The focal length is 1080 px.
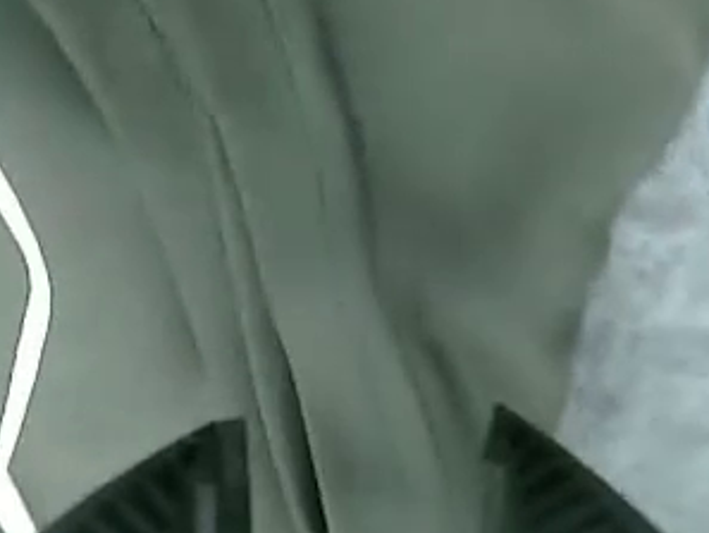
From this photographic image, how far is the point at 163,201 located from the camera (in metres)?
0.150

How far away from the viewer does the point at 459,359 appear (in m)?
0.157

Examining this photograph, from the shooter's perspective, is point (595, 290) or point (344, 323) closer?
point (344, 323)

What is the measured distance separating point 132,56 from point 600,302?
84 millimetres

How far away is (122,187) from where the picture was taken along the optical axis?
0.497ft

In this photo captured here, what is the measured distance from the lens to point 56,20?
14.1cm

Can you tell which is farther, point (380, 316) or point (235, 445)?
point (380, 316)

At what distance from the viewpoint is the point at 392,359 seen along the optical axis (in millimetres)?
154

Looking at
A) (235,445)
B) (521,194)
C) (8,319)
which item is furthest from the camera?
(8,319)

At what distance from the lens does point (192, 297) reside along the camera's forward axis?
0.512 feet

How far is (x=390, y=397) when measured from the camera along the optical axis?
156mm

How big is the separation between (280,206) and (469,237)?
2.7cm

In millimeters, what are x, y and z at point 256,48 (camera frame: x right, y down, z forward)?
(-13, -29, 142)

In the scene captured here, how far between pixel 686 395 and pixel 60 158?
0.355 ft

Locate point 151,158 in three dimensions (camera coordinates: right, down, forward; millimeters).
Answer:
(-28, -15, 148)

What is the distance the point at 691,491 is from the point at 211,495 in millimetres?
102

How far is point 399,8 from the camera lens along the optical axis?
141 millimetres
